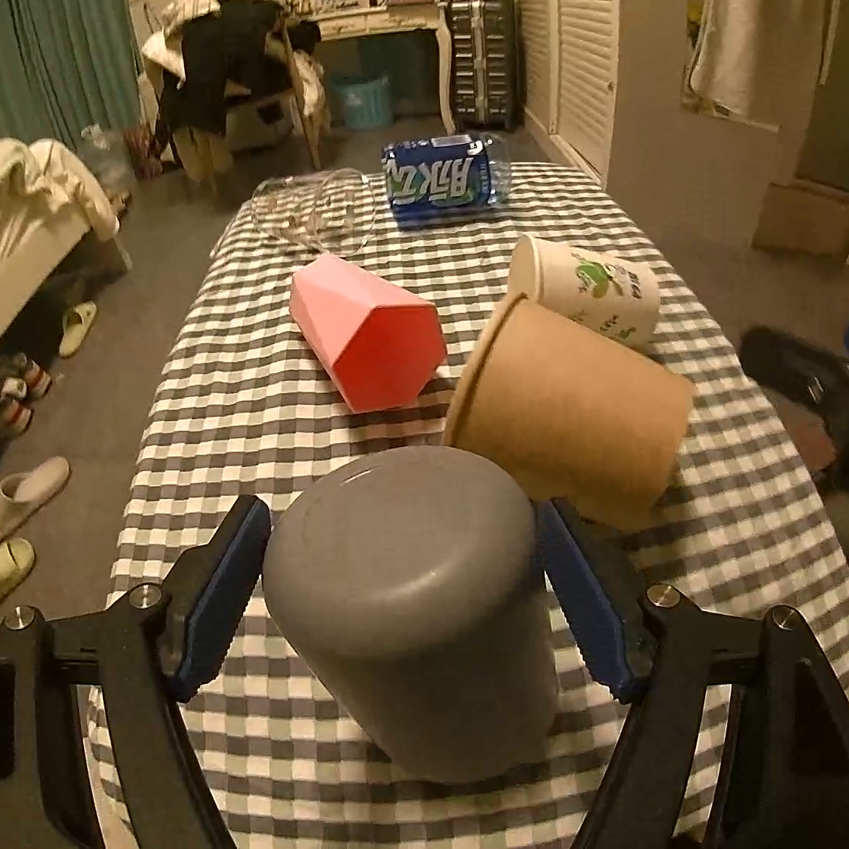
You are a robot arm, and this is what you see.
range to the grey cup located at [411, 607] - 7.6 centimeters
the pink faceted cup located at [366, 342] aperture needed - 5.8 centimeters
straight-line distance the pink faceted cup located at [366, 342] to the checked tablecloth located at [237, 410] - 10.1 centimeters
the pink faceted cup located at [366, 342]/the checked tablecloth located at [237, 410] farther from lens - The checked tablecloth
